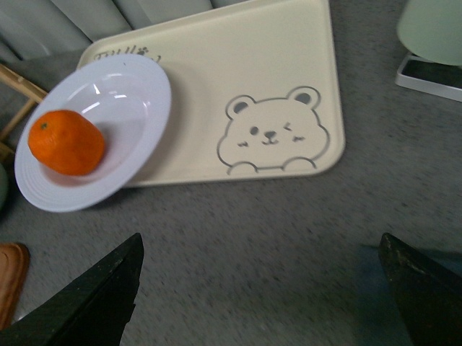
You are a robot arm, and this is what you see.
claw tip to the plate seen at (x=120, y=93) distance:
36.7 centimetres
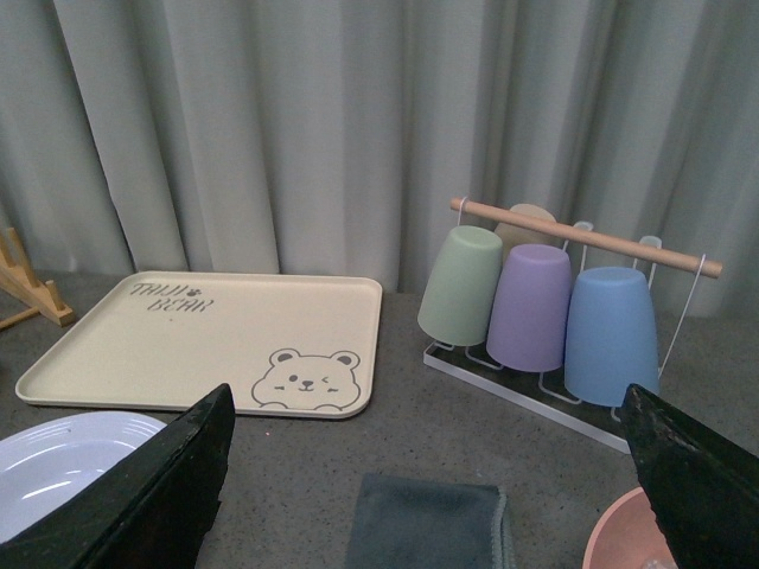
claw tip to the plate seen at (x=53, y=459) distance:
44.0 centimetres
